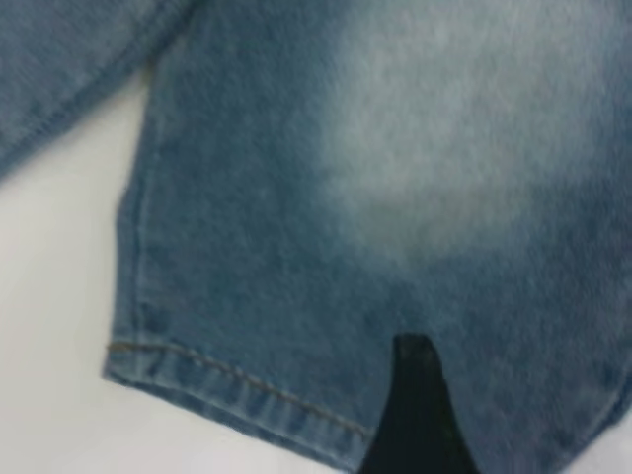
Question: Measure the stitched hem seen at column 196, row 382 for me, longest side. I need it in centimeters. Return JSON.
Answer: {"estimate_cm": 11.4}

Question: i need the depth for the stitched hem seen at column 196, row 382
I need it in centimeters. Return JSON.
Answer: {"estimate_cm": 25.3}

